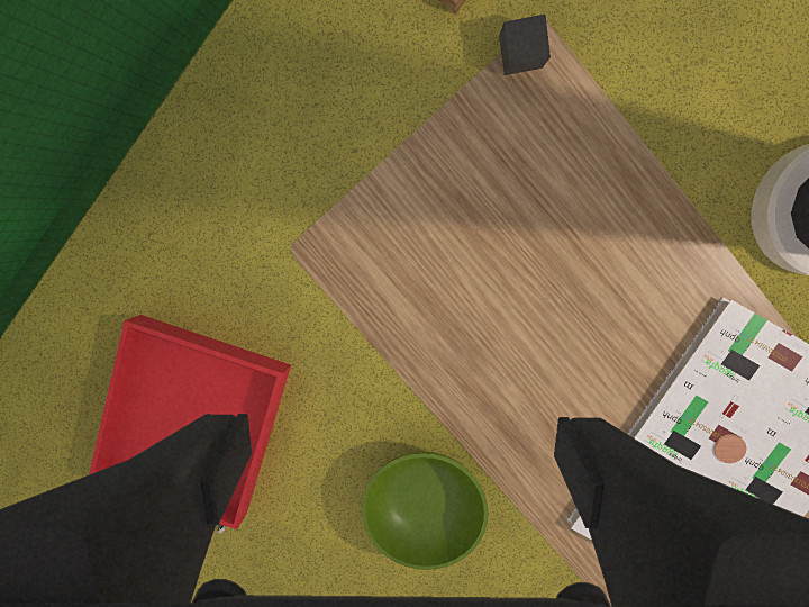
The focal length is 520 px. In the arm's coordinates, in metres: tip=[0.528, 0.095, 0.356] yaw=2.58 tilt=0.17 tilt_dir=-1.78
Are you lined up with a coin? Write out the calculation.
Coin: pixel (729, 449)
Going straight down, the gripper lands at: (427, 272)
Gap right in the image ≈ 0.218 m
Gap up in the image ≈ -0.121 m
Image right, in the arm's axes = (cos(yaw), sin(yaw)) = (cos(2.58), sin(2.58)) = (-0.846, 0.533)
Image up, in the arm's axes = (-sin(yaw), cos(yaw)) = (-0.533, -0.846)
Move = gap right · image right + gap up · image up = 0.218 · (-0.846, 0.533) + (-0.121) · (-0.533, -0.846) = (-0.120, 0.219) m
Target = tip + move = (0.528, 0.095) + (-0.120, 0.219) = (0.408, 0.314) m
Length of the move = √((-0.120)² + 0.219²) = 0.250 m
Lined up (within 0.02 m)? 0.250 ≥ 0.02, so no
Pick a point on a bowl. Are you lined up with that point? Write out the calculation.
Bowl: pixel (425, 510)
Going straight down, the gripper lands at: (427, 272)
Gap right in the image ≈ 0.002 m
Gap up in the image ≈ -0.187 m
Image right, in the arm's axes = (cos(yaw), sin(yaw)) = (cos(2.58), sin(2.58)) = (-0.846, 0.533)
Image up, in the arm's axes = (-sin(yaw), cos(yaw)) = (-0.533, -0.846)
Move = gap right · image right + gap up · image up = 0.002 · (-0.846, 0.533) + (-0.187) · (-0.533, -0.846) = (0.098, 0.159) m
Target = tip + move = (0.528, 0.095) + (0.098, 0.159) = (0.626, 0.254) m
Length of the move = √(0.098² + 0.159²) = 0.187 m
Lined up (within 0.02 m)? 0.187 ≥ 0.02, so no
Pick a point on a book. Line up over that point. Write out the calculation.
Book: pixel (741, 399)
Going straight down, the gripper lands at: (427, 272)
Gap right in the image ≈ 0.224 m
Gap up in the image ≈ -0.085 m
Image right, in the arm's axes = (cos(yaw), sin(yaw)) = (cos(2.58), sin(2.58)) = (-0.846, 0.533)
Image up, in the arm's axes = (-sin(yaw), cos(yaw)) = (-0.533, -0.846)
Move = gap right · image right + gap up · image up = 0.224 · (-0.846, 0.533) + (-0.085) · (-0.533, -0.846) = (-0.144, 0.191) m
Target = tip + move = (0.528, 0.095) + (-0.144, 0.191) = (0.384, 0.286) m
Length of the move = √((-0.144)² + 0.191²) = 0.239 m
Lined up before the move (within 0.02 m)? 0.239 ≥ 0.02, so no
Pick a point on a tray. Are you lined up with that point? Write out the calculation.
Tray: pixel (184, 392)
Going straight down, the gripper lands at: (427, 272)
Gap right in the image ≈ -0.185 m
Gap up in the image ≈ -0.096 m
Image right, in the arm's axes = (cos(yaw), sin(yaw)) = (cos(2.58), sin(2.58)) = (-0.846, 0.533)
Image up, in the arm's axes = (-sin(yaw), cos(yaw)) = (-0.533, -0.846)
Move = gap right · image right + gap up · image up = -0.185 · (-0.846, 0.533) + (-0.096) · (-0.533, -0.846) = (0.208, -0.017) m
Target = tip + move = (0.528, 0.095) + (0.208, -0.017) = (0.736, 0.078) m
Length of the move = √(0.208² + (-0.017)²) = 0.209 m
Lined up (within 0.02 m)? 0.209 ≥ 0.02, so no
